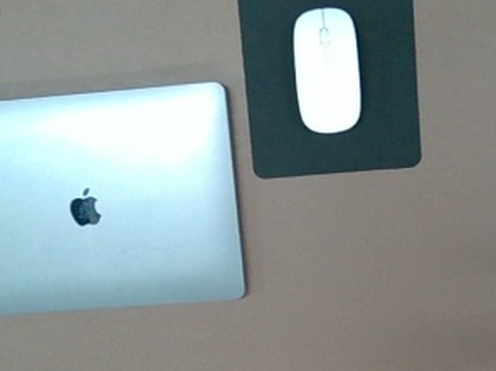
What's the end-to-end length of the mouse? Reply in plain English.
Answer:
That's around 11.2 centimetres.
I'm about to grab the mouse. How wide is it? Reply in plain English.
Answer:
About 5.9 centimetres.
From this vantage point, how far off is the mouse? Reply in plain English.
Answer:
Approximately 59.7 centimetres.
From where this photo was taken, how far away is the silver laptop? Reply in plain English.
Answer:
64.1 centimetres or so.
